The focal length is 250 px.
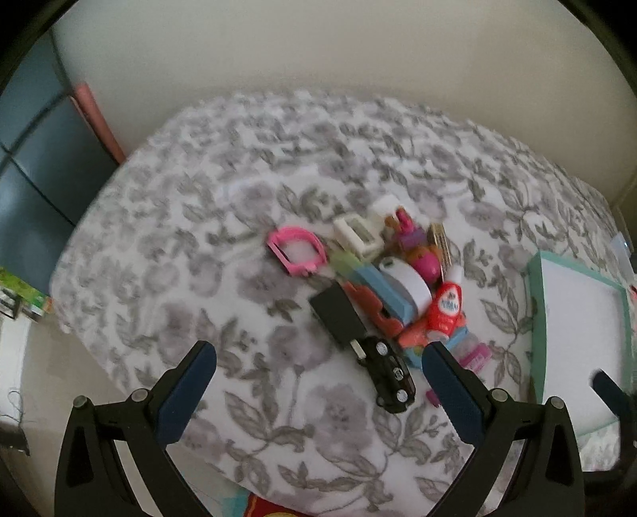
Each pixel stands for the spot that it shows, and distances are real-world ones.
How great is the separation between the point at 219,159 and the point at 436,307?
0.52 m

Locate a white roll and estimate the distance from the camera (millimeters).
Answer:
(410, 283), 210 millimeters

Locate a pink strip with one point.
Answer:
[100,119]

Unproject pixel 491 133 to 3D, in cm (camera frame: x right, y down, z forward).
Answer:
(38.6, -31.2, 37.2)

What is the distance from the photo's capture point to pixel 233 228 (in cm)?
35.2

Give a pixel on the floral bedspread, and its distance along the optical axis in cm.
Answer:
[223, 207], 38.5 cm

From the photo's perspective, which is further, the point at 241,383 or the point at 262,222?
the point at 262,222

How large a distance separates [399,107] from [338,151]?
8.78 inches

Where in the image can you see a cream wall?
(319,52)

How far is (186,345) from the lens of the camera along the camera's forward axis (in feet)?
0.89

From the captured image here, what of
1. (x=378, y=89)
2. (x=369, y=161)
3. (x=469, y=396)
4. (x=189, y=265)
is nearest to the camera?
(x=469, y=396)

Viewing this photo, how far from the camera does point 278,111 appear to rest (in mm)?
553

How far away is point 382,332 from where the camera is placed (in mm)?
236

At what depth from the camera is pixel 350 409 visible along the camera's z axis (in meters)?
0.21

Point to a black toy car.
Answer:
(391, 371)

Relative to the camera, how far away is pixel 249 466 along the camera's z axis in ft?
0.62

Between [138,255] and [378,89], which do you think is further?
[378,89]

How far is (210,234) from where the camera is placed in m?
0.36

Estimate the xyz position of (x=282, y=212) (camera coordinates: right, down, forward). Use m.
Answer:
(-0.052, -0.089, 0.348)

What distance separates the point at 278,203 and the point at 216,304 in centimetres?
17.6

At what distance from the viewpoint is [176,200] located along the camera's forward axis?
1.440 feet

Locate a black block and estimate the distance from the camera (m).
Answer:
[337, 316], 0.215 m

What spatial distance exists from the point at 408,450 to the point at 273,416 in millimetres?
138
